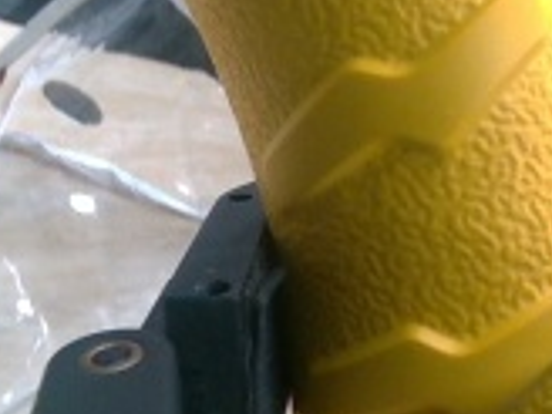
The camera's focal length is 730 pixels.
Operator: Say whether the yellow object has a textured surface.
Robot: Yes, the yellow object has a bumpy, wrinkled texture.
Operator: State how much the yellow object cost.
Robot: Can't tell from the photo.
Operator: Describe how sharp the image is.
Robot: Somewhat blurry and low-resolution.
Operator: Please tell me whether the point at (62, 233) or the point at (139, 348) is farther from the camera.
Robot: point at (62, 233)
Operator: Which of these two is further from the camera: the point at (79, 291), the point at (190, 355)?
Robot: point at (79, 291)
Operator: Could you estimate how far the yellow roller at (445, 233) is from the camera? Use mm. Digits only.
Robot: 77
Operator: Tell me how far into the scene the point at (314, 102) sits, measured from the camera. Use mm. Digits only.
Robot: 79
